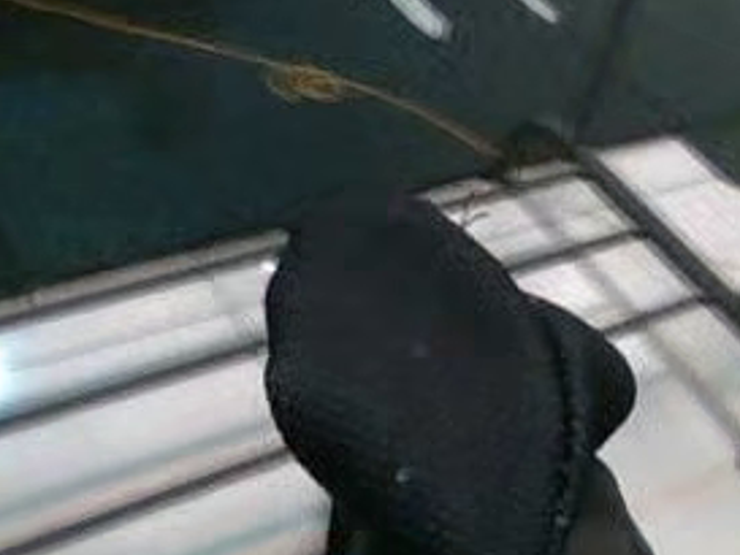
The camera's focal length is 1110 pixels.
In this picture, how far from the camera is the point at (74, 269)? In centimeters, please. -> It's about 105.3 centimeters away.
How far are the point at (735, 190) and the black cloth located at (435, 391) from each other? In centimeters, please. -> It's about 137.7 centimeters.
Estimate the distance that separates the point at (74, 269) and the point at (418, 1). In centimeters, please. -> Just about 70.3 centimeters.
